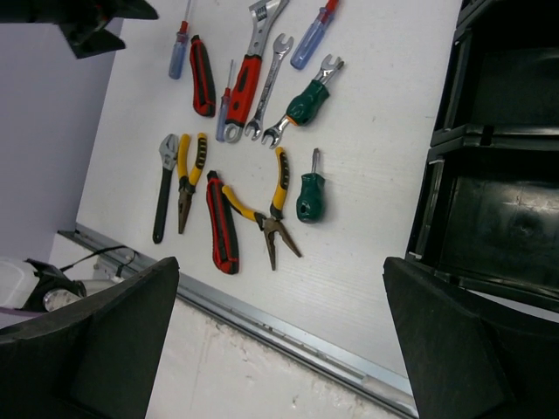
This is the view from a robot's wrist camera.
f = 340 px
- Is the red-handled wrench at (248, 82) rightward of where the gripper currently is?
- no
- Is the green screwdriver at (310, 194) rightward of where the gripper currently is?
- yes
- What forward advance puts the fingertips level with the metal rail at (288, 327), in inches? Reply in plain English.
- The remaining forward travel before the fingers are even with the metal rail at (288, 327) is 3.8 inches.
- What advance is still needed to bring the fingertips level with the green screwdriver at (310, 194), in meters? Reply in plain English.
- Depth-wise, along the approach, the green screwdriver at (310, 194) lies in front of the fingers by 0.203 meters.
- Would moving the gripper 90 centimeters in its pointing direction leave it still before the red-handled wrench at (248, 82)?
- no
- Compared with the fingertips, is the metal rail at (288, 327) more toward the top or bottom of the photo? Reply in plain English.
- The metal rail at (288, 327) is nearer the bottom of the photo than the fingertips.
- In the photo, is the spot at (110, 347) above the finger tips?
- No.
